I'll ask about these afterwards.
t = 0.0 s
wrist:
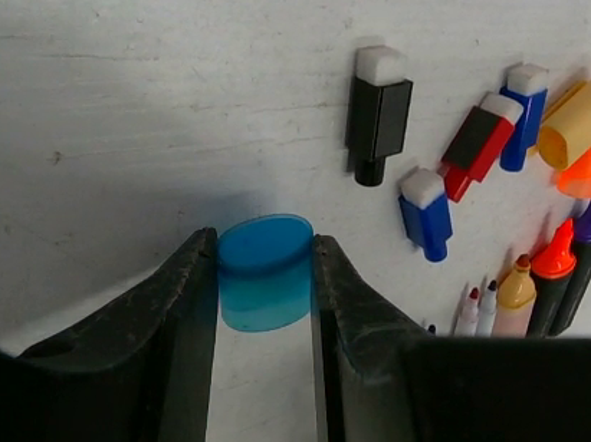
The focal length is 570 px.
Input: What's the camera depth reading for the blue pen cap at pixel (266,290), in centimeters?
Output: The camera is 14.2 cm from the blue pen cap at pixel (266,290).
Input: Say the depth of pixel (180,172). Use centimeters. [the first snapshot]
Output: Looks like 14.0 cm.
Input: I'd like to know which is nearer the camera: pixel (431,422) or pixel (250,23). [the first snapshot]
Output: Pixel (431,422), I think.
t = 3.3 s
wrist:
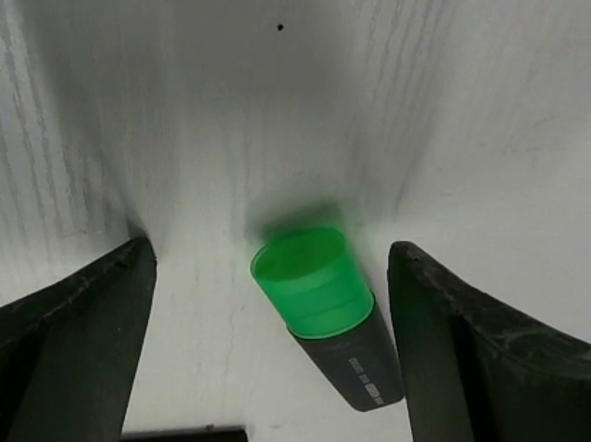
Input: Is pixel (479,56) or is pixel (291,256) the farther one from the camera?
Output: I'd go with pixel (291,256).
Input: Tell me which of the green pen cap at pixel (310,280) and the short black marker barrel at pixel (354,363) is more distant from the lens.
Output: The short black marker barrel is the farther one.
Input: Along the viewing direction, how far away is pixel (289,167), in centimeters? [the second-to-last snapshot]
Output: Estimated at 16.1 cm.
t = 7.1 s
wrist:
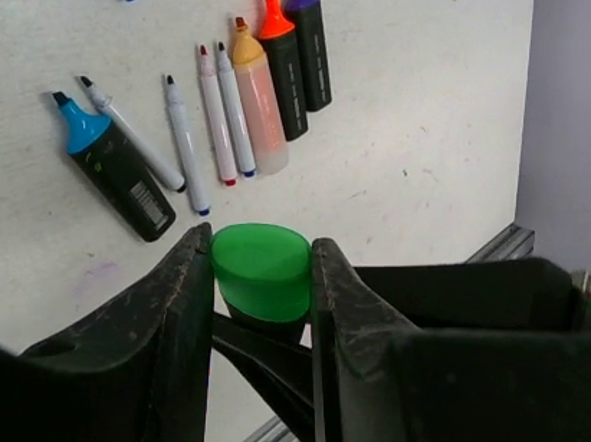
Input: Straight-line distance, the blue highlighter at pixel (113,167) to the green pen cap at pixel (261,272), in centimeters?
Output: approx 17.0 cm
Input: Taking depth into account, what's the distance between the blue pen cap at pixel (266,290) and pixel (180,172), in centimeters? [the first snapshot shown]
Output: They're about 3.6 cm apart.
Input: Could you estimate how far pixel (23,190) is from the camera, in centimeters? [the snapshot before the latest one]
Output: Roughly 12.8 cm from the viewpoint.
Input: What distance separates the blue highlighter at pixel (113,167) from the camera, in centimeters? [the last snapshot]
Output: It's roughly 28.0 cm from the lens.
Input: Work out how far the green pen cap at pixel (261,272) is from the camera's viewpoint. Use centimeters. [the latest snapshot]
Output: 13.7 cm.
